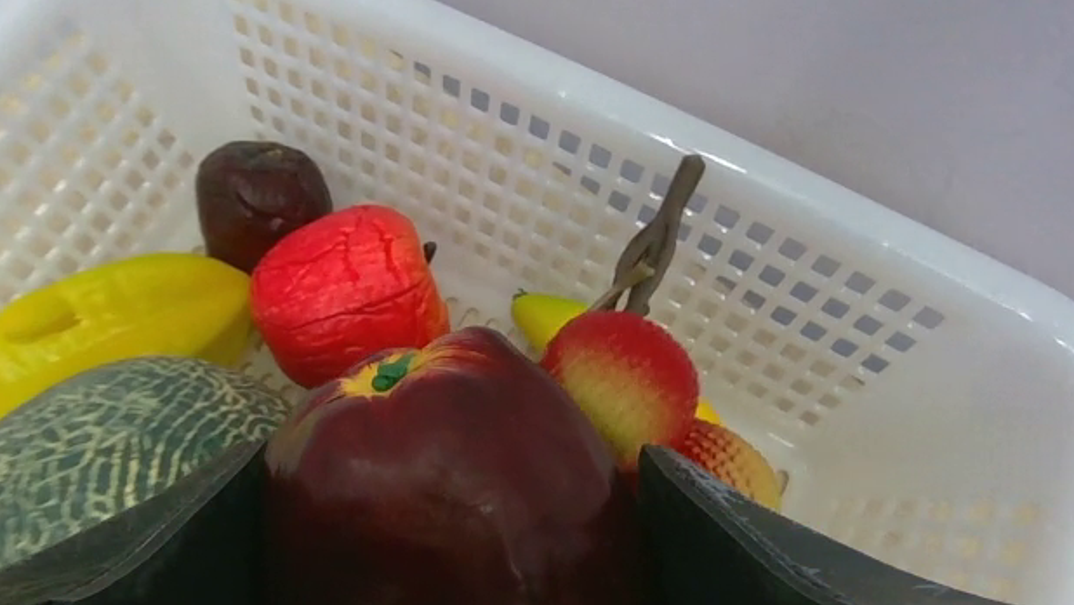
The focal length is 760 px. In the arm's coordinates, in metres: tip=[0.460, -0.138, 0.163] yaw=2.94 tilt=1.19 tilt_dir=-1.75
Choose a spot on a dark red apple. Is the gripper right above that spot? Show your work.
Dark red apple: pixel (449, 588)
Where the gripper would land: (459, 470)
Gap right in the image ≈ 0.001 m
Gap up in the image ≈ -0.023 m
Image right, in the arm's axes = (cos(yaw), sin(yaw)) = (cos(2.94), sin(2.94)) = (-0.980, 0.200)
Image up, in the arm's axes = (-sin(yaw), cos(yaw)) = (-0.200, -0.980)
Move = gap right × image right + gap up × image up = 0.001 × (-0.980, 0.200) + (-0.023) × (-0.200, -0.980) = (0.004, 0.023) m
New position = tip + move = (0.460, -0.138) + (0.004, 0.023) = (0.464, -0.115) m
Distance to move = √(0.004² + 0.023²) = 0.023 m
Lined up (within 0.02 m)? 0.023 ≥ 0.02, so no
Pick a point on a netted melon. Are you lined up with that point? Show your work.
Netted melon: pixel (66, 458)
Where the gripper would land: (459, 470)
Gap right in the image ≈ -0.089 m
Gap up in the image ≈ 0.007 m
Image right, in the arm's axes = (cos(yaw), sin(yaw)) = (cos(2.94), sin(2.94)) = (-0.980, 0.200)
Image up, in the arm's axes = (-sin(yaw), cos(yaw)) = (-0.200, -0.980)
Move = gap right × image right + gap up × image up = -0.089 × (-0.980, 0.200) + 0.007 × (-0.200, -0.980) = (0.086, -0.025) m
New position = tip + move = (0.460, -0.138) + (0.086, -0.025) = (0.546, -0.163) m
Distance to move = √(0.086² + (-0.025)²) = 0.090 m
Lined up (within 0.02 m)? 0.090 ≥ 0.02, so no
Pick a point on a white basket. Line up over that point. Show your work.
White basket: pixel (935, 345)
Where the gripper would land: (459, 470)
Gap right in the image ≈ 0.134 m
Gap up in the image ≈ 0.046 m
Image right, in the arm's axes = (cos(yaw), sin(yaw)) = (cos(2.94), sin(2.94)) = (-0.980, 0.200)
Image up, in the arm's axes = (-sin(yaw), cos(yaw)) = (-0.200, -0.980)
Move = gap right × image right + gap up × image up = 0.134 × (-0.980, 0.200) + 0.046 × (-0.200, -0.980) = (-0.141, -0.018) m
New position = tip + move = (0.460, -0.138) + (-0.141, -0.018) = (0.319, -0.156) m
Distance to move = √((-0.141)² + (-0.018)²) = 0.142 m
Already lined up (within 0.02 m)? 0.142 ≥ 0.02, so no
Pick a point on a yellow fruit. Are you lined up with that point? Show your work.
Yellow fruit: pixel (110, 319)
Where the gripper would land: (459, 470)
Gap right in the image ≈ -0.119 m
Gap up in the image ≈ 0.066 m
Image right, in the arm's axes = (cos(yaw), sin(yaw)) = (cos(2.94), sin(2.94)) = (-0.980, 0.200)
Image up, in the arm's axes = (-sin(yaw), cos(yaw)) = (-0.200, -0.980)
Move = gap right × image right + gap up × image up = -0.119 × (-0.980, 0.200) + 0.066 × (-0.200, -0.980) = (0.103, -0.088) m
New position = tip + move = (0.460, -0.138) + (0.103, -0.088) = (0.563, -0.226) m
Distance to move = √(0.103² + (-0.088)²) = 0.135 m
Lined up (within 0.02 m)? 0.135 ≥ 0.02, so no
